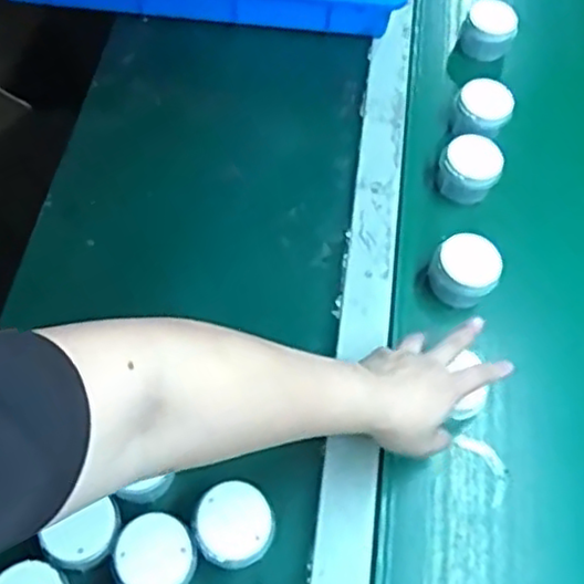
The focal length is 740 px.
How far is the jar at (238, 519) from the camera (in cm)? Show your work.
Opposite edges: (234, 479), (234, 570)
Real size ≈ 7.6 cm
Apparent size = 570 - 479 = 91 px
Depth = focal length * real size / apparent size = 740 * 7.6 / 91 = 61.8 cm
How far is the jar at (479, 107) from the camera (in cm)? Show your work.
Opposite edges: (452, 107), (514, 107)
Real size ≈ 7.4 cm
Apparent size = 514 - 452 = 62 px
Depth = focal length * real size / apparent size = 740 * 7.4 / 62 = 88.3 cm
